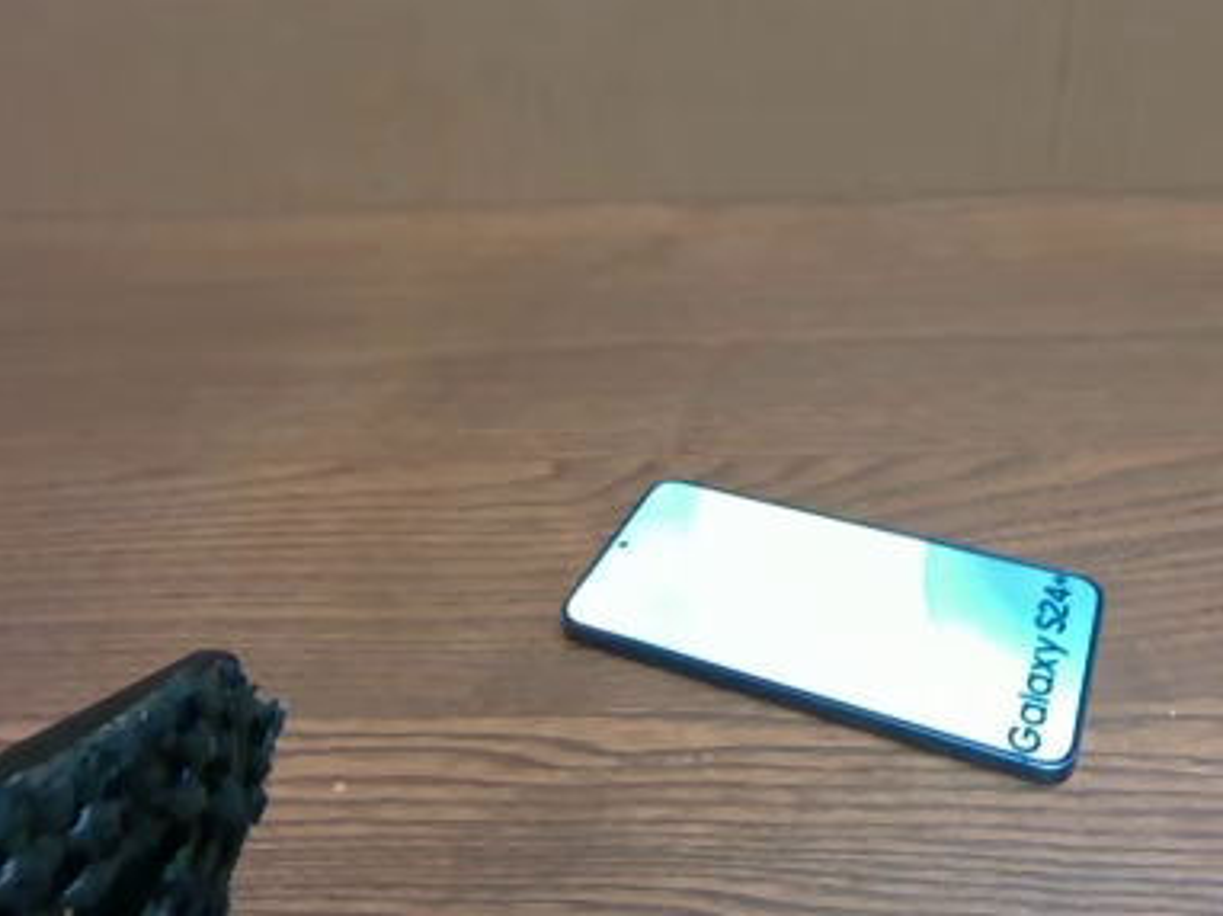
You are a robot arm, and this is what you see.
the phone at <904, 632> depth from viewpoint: 31.4 cm
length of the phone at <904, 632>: 15.8 cm
